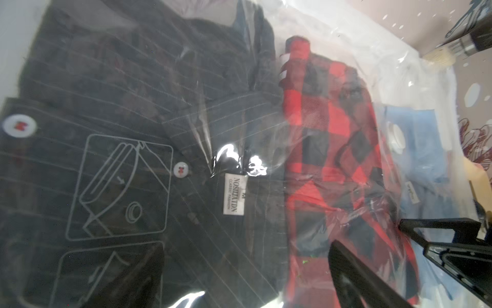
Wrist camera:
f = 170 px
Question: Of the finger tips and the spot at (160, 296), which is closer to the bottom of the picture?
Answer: The spot at (160, 296).

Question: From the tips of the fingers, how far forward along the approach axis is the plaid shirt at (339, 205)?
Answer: 8.0 centimeters.

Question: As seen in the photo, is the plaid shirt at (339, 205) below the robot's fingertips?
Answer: No.

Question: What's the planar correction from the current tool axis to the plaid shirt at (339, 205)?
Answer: Right 10.3 centimeters, down 4.7 centimeters.

